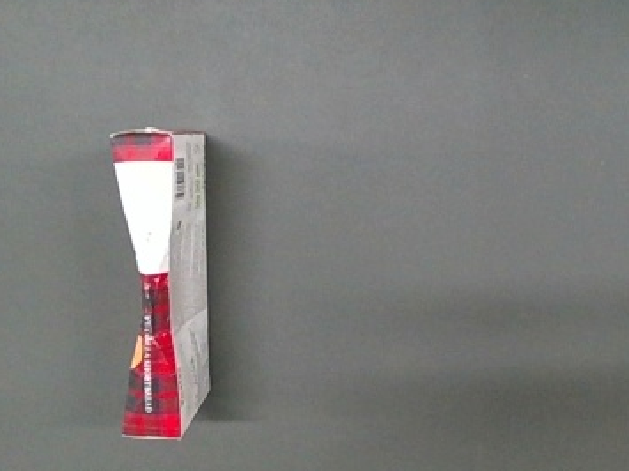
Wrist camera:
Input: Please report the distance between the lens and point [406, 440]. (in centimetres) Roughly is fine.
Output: about 57 centimetres
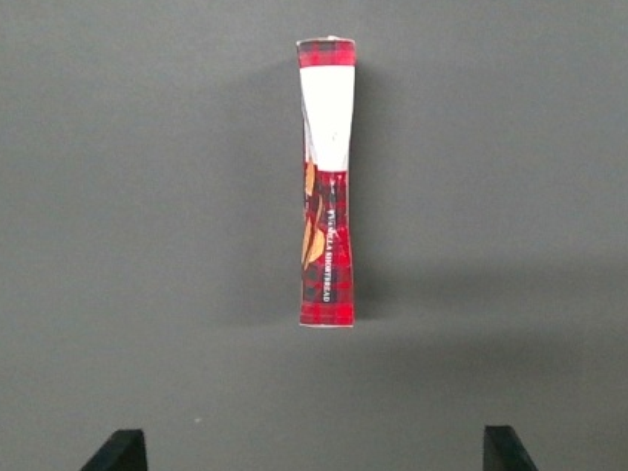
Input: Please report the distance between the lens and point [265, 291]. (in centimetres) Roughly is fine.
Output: about 54 centimetres
